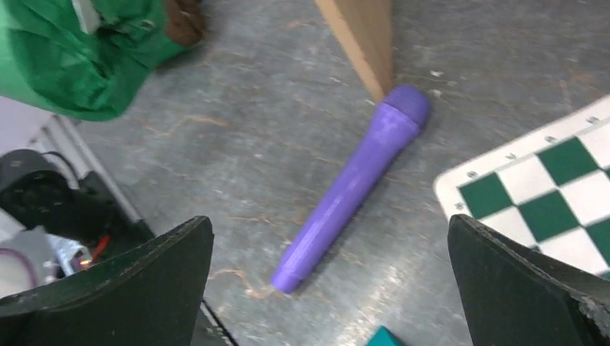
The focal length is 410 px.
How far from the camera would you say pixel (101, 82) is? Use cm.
24.9
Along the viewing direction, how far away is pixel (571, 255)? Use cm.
30.4
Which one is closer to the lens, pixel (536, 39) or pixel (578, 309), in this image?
pixel (578, 309)
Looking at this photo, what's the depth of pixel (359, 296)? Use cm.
37.4
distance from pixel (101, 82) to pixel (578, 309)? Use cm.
25.9
